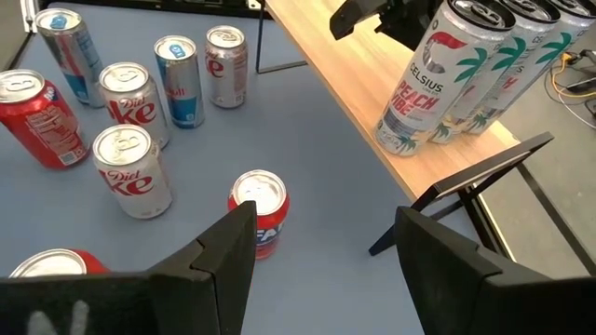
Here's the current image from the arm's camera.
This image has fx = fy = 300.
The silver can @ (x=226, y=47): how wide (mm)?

Probably around 63 millimetres.

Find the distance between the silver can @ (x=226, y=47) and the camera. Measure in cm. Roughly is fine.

The camera is 44 centimetres from the silver can @ (x=226, y=47).

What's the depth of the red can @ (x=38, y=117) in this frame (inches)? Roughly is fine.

Maybe 13 inches.

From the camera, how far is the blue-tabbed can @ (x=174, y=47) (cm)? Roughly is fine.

Somewhere near 40 centimetres.

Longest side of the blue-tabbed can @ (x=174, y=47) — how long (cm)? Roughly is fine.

14 centimetres.

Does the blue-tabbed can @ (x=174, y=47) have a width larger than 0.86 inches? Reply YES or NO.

YES.

